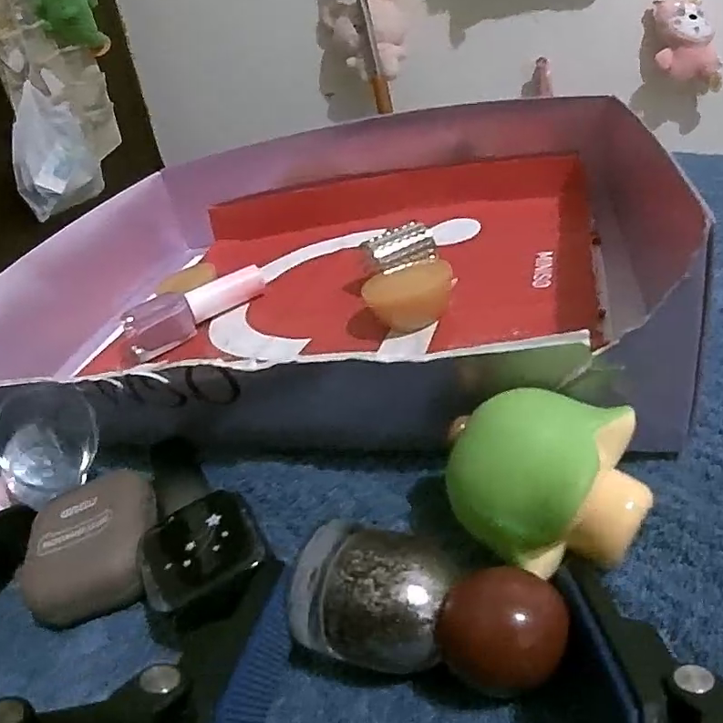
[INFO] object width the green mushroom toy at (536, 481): 1.5 inches
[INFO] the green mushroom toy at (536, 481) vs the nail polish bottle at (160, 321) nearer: The green mushroom toy
